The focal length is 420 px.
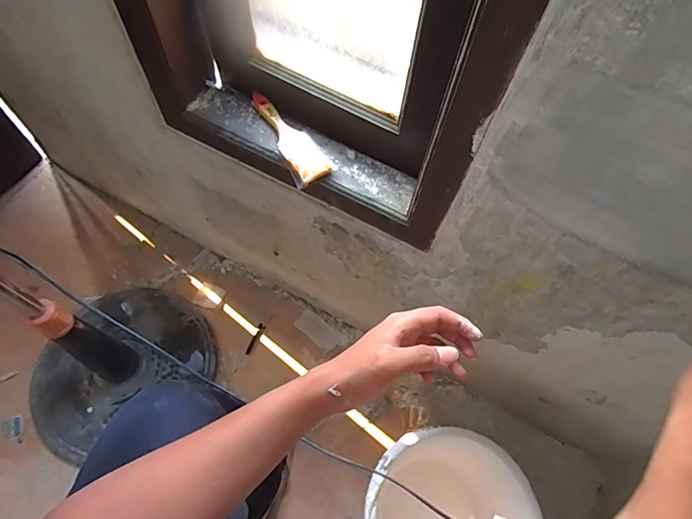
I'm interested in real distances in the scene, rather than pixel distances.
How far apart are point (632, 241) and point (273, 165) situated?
46.7 centimetres

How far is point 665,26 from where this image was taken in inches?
10.68

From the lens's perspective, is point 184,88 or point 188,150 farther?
point 188,150

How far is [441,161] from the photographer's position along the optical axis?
1.528ft

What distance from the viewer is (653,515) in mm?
255

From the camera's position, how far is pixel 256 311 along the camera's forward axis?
104.0 cm

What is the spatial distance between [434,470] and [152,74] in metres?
1.029

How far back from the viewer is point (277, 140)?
63.1 cm

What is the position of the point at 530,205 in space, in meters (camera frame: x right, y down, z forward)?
(0.195, -0.057, 0.447)

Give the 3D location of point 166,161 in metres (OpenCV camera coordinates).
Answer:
(-0.351, -0.192, 0.826)

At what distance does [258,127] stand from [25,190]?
0.899 meters

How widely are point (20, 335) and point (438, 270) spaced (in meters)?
1.001

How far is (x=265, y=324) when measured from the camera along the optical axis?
40.56 inches

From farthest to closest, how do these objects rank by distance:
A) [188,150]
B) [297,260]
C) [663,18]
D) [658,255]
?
[297,260], [188,150], [658,255], [663,18]

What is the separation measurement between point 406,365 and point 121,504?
0.238 m

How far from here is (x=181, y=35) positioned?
0.610m

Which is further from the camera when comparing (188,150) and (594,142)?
(188,150)

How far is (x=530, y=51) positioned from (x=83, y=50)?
0.734 m

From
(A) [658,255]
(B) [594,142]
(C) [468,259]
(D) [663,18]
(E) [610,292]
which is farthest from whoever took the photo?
(C) [468,259]

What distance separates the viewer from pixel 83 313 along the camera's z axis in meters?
0.972

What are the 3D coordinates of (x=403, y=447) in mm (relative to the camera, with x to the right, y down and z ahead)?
(101, 328, 735)

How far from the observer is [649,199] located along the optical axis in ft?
1.229
